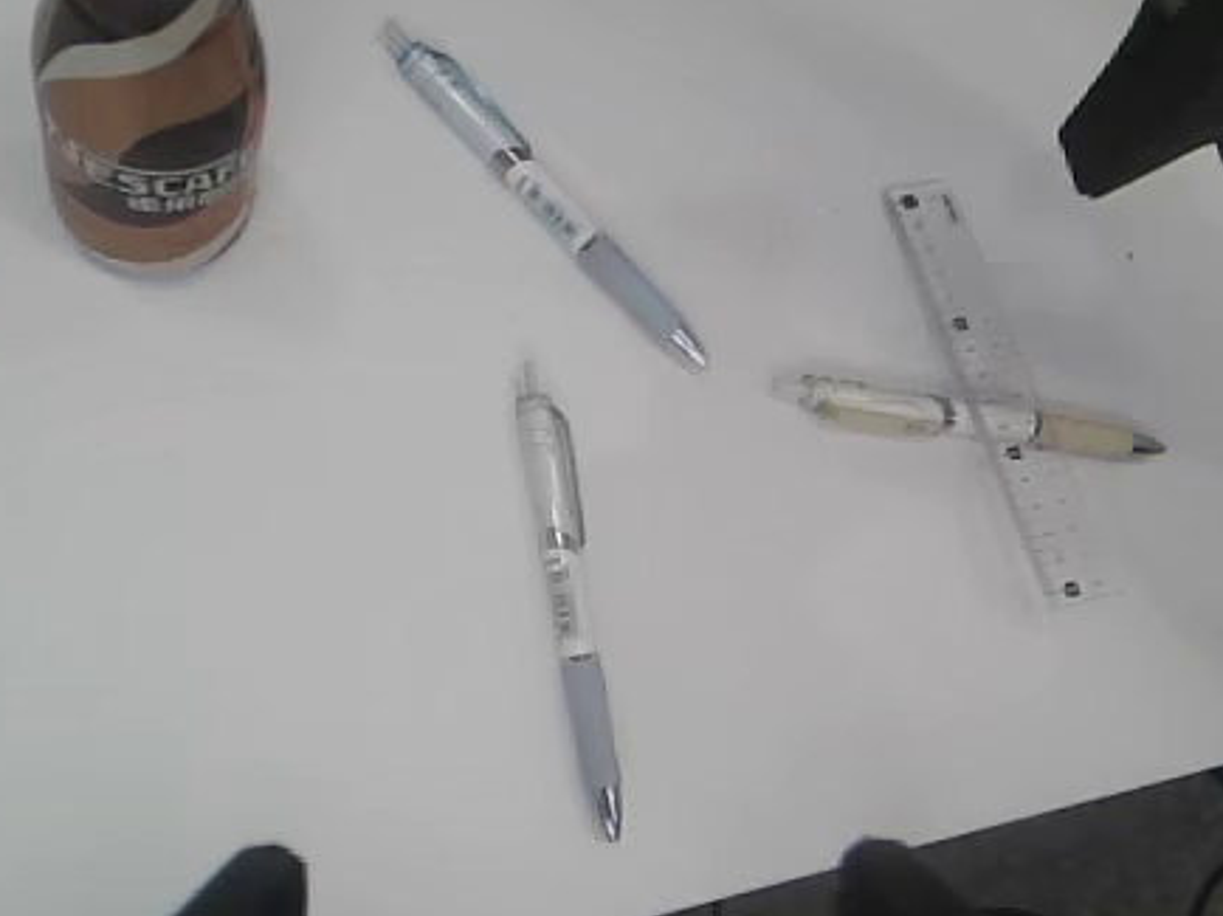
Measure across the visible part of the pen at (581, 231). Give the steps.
Actual size ≈ 15.1 cm
Edge pixels: (387, 24), (706, 365)
Size in pixels = sqrt((706 - 387)^2 + (365 - 24)^2) = 467 px
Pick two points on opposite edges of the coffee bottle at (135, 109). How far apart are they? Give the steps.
Actual size ≈ 5.3 cm
Edge pixels: (40, 109), (263, 109)
Size in pixels = 263 - 40 = 223 px
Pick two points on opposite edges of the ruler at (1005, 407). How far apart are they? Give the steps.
Actual size ≈ 15.9 cm
Edge pixels: (911, 183), (1087, 601)
Size in pixels = sqrt((1087 - 911)^2 + (601 - 183)^2) = 454 px
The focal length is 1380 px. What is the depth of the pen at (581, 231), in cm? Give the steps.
Distance from the camera = focal length * actual size / size in pixels = 1380 * 15.1 / 467 = 44.6 cm
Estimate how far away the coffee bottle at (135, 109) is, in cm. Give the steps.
Distance from the camera = focal length * actual size / size in pixels = 1380 * 5.3 / 223 = 32.8 cm
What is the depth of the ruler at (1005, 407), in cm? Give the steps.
Distance from the camera = focal length * actual size / size in pixels = 1380 * 15.9 / 454 = 48.3 cm
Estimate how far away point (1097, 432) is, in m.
0.490
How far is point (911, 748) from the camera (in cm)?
44.8
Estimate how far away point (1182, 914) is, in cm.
143.6
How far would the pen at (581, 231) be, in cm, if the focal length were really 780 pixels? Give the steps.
Distance from the camera = focal length * actual size / size in pixels = 780 * 15.1 / 467 = 25.2 cm
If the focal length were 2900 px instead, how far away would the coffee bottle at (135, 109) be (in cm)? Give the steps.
Distance from the camera = focal length * actual size / size in pixels = 2900 * 5.3 / 223 = 68.9 cm
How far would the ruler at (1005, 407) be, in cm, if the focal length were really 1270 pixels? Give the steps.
Distance from the camera = focal length * actual size / size in pixels = 1270 * 15.9 / 454 = 44.5 cm
